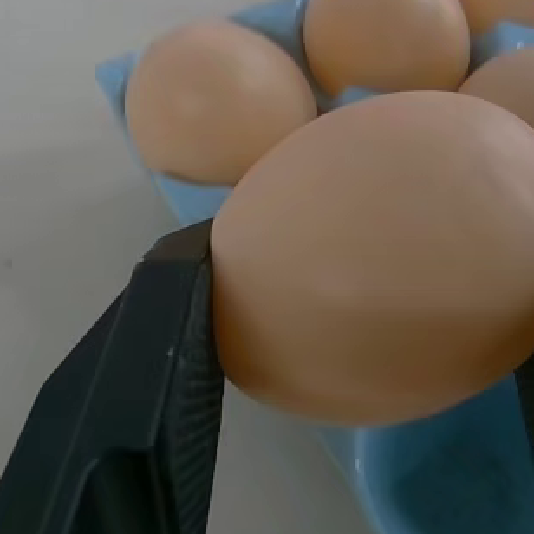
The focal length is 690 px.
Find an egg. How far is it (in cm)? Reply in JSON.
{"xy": [392, 248], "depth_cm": 7.5}
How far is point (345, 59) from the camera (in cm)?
14.8
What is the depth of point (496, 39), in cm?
16.3
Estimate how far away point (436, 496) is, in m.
0.103
